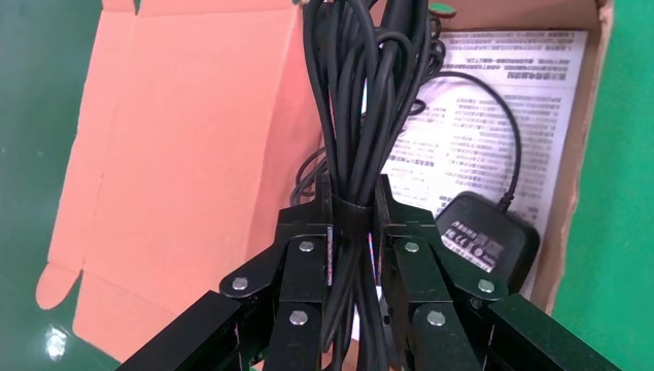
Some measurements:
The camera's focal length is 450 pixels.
> Could you estimate how far the mouse @ (487, 244) is from the camera? (in centimeters) A rough figure will do.
23 cm
> From where this photo was taken, how far away is the surface at (184, 267)? (in centimeters) A rough figure will do.
31 cm
> Camera-wise, the surface at (253, 24) or the surface at (591, 370), which is closer?
the surface at (591, 370)
> Can you measure the mouse @ (487, 244) to the surface at (253, 24)? (in centimeters) A rough figure will do.
19 cm
> Need depth of the surface at (376, 186) from the camera. (in centimeters) A rough figure will do.
16 cm
> Of the two, the surface at (70, 6) and the surface at (446, 204), which is closest to the camera?
the surface at (446, 204)
> How far from the camera would you say the surface at (157, 134) is? (in centimeters) A rough figure will do.
33 cm
